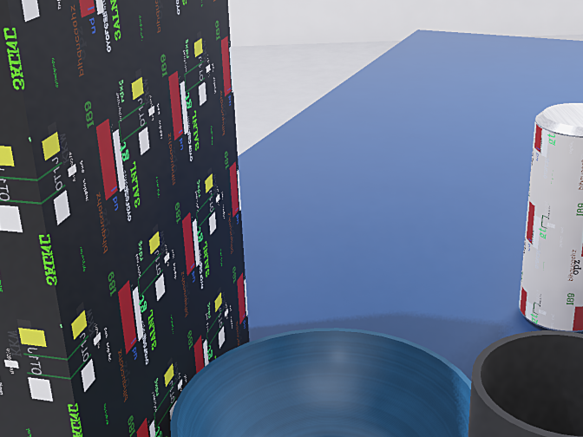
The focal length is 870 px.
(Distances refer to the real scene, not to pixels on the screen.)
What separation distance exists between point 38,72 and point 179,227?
5.46 inches

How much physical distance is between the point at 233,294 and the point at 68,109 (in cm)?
21.5

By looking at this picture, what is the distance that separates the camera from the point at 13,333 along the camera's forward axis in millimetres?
313

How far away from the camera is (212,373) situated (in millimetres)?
439

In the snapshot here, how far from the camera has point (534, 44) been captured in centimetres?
120.7

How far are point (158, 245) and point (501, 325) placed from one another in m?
0.256

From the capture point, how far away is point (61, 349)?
310 millimetres

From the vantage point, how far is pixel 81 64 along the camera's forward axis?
0.999 feet

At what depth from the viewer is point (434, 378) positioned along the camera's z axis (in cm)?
43.9

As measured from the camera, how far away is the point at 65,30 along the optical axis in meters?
0.292

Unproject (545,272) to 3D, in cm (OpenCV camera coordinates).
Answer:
(15.2, 3.3, 51.8)

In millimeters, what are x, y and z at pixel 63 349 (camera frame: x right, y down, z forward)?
(-81, 47, 310)

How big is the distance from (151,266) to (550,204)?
0.807 ft

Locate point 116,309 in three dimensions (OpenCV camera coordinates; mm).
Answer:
(-69, 36, 347)

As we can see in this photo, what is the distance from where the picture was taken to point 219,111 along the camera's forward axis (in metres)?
0.446

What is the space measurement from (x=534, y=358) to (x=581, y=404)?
27 millimetres

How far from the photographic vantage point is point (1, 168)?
0.933ft
